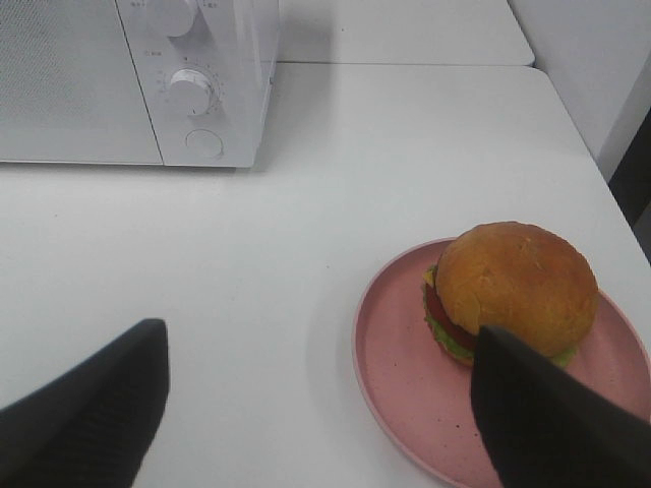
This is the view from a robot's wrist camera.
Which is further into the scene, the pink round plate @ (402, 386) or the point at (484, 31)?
Between the point at (484, 31) and the pink round plate @ (402, 386), the one that lies farther from the camera is the point at (484, 31).

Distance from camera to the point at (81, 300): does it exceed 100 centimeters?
No.

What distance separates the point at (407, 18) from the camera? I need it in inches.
The depth of the point at (407, 18) is 30.7 inches.

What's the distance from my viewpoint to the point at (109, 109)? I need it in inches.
From the lens, the point at (109, 109) is about 18.7 inches away.

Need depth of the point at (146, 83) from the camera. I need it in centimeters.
Looking through the camera, the point at (146, 83) is about 45.6 centimeters away.

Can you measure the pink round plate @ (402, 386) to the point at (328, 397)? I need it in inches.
distance from the pink round plate @ (402, 386) to the point at (328, 397) is roughly 2.1 inches

